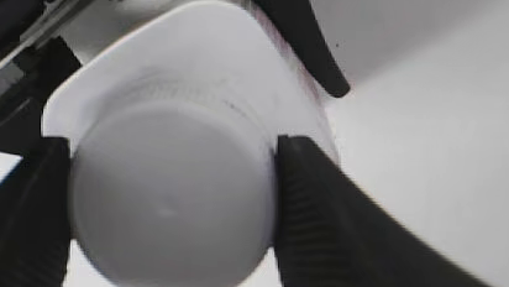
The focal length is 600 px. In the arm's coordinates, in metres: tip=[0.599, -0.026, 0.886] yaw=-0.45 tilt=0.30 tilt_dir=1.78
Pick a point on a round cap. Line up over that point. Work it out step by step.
Round cap: at (168, 203)
Going straight down, the gripper lands at: (175, 183)
Error right in the picture ≈ 0.002 m
Error up in the picture ≈ 0.003 m
Picture right, in the arm's axes = (cos(yaw), sin(yaw)) = (cos(-0.45), sin(-0.45)) = (0.900, -0.435)
Picture up, in the arm's axes = (-sin(yaw), cos(yaw)) = (0.435, 0.900)
Move = error right × picture right + error up × picture up = 0.002 × (0.900, -0.435) + 0.003 × (0.435, 0.900) = (0.003, 0.002) m
New position = tip + move = (0.599, -0.026) + (0.003, 0.002) = (0.602, -0.024) m
Distance to move = √(0.003² + 0.002²) = 0.004 m
Already lined up (within 0.02 m)? 0.004 < 0.02, so yes
